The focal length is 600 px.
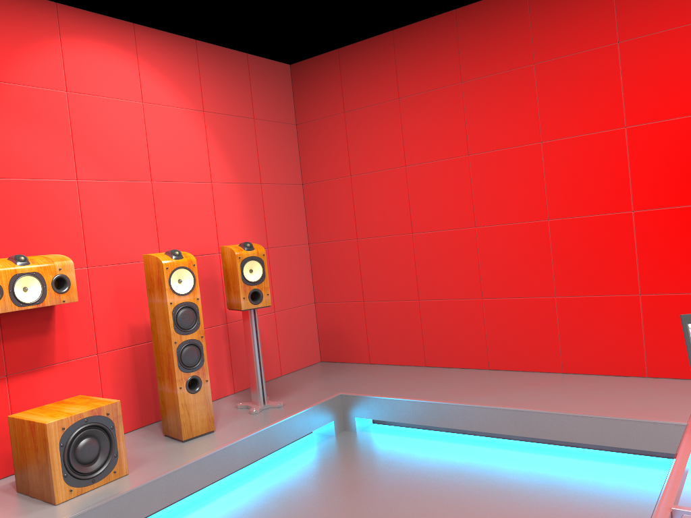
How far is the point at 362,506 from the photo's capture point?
9.27ft

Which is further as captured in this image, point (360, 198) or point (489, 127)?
point (360, 198)

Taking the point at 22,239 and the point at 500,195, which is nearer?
the point at 22,239

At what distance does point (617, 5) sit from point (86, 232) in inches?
132

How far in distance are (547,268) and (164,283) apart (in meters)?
2.38

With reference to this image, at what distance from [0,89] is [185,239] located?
1373 millimetres

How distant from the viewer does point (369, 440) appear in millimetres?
3732

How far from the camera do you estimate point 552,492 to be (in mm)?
2764

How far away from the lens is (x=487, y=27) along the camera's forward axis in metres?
3.97

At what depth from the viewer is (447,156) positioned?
422 cm

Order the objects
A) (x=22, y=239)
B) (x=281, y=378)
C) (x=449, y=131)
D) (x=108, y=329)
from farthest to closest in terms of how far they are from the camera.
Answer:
(x=281, y=378), (x=449, y=131), (x=108, y=329), (x=22, y=239)

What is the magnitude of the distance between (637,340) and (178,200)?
3.02 m

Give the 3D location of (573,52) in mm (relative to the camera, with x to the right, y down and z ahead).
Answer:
(1401, -1269, 3671)

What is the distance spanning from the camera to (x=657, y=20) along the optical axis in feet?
11.1

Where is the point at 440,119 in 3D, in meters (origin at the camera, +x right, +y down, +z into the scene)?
(0.67, -0.99, 4.23)

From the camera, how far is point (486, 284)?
4.13 m

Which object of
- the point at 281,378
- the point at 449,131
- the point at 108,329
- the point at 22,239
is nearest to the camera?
the point at 22,239

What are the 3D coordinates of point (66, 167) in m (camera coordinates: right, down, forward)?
(-1.56, -0.51, 3.35)

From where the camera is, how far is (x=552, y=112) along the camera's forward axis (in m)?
3.78

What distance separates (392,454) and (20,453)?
75.0 inches

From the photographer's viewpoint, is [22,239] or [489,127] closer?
[22,239]

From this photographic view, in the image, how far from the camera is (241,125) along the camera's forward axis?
447 centimetres

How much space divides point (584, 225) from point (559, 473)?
1.54 meters
